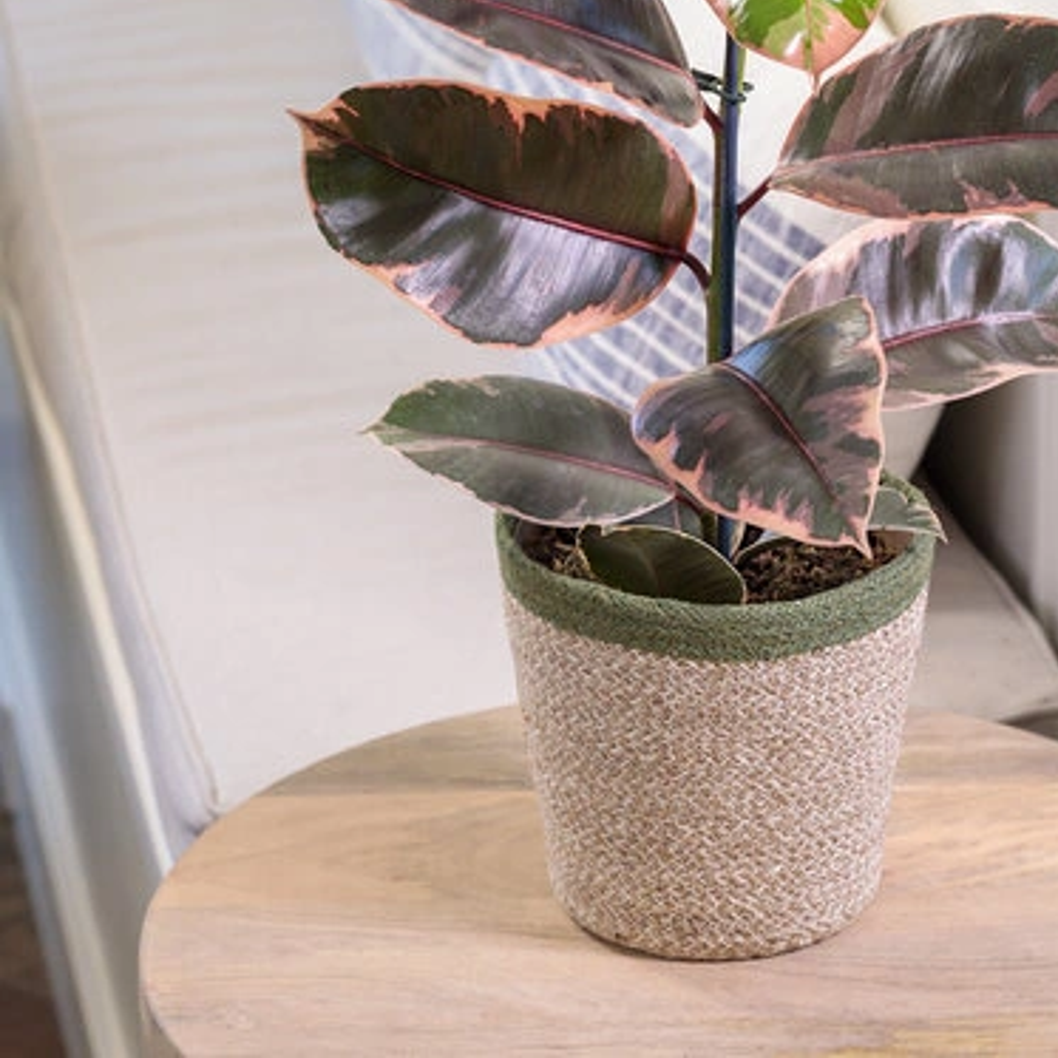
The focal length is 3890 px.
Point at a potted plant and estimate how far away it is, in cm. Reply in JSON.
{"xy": [761, 446], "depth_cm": 129.1}
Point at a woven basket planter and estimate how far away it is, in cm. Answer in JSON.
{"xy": [716, 753], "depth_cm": 137.4}
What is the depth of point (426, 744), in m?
1.58
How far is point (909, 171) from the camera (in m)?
1.34
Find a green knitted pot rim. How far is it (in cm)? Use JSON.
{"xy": [713, 622], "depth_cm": 135.5}
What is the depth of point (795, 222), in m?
1.76
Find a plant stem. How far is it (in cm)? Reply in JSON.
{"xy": [721, 239], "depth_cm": 137.4}
